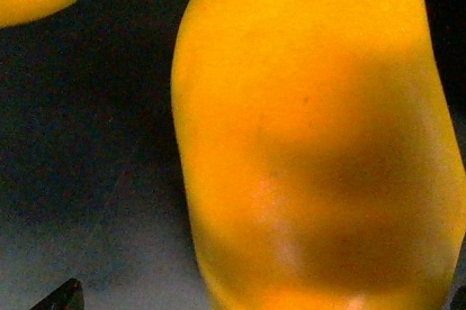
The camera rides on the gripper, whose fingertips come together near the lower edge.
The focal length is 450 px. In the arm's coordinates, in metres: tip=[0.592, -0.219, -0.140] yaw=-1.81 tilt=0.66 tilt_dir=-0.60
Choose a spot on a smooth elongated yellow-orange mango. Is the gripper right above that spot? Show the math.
Smooth elongated yellow-orange mango: pixel (320, 172)
Going straight down, the gripper lands at: (265, 298)
Error right in the image ≈ 0.000 m
Error up in the image ≈ 0.025 m
Image right, in the arm's axes = (cos(yaw), sin(yaw)) = (cos(-1.81), sin(-1.81)) = (-0.237, -0.972)
Image up, in the arm's axes = (-sin(yaw), cos(yaw)) = (0.972, -0.237)
Move = error right × image right + error up × image up = 0.000 × (-0.237, -0.972) + 0.025 × (0.972, -0.237) = (0.024, -0.006) m
New position = tip + move = (0.592, -0.219) + (0.024, -0.006) = (0.616, -0.225) m
Distance to move = √(0.024² + (-0.006)²) = 0.025 m
Lined up (within 0.02 m)? 0.025 ≥ 0.02, so no
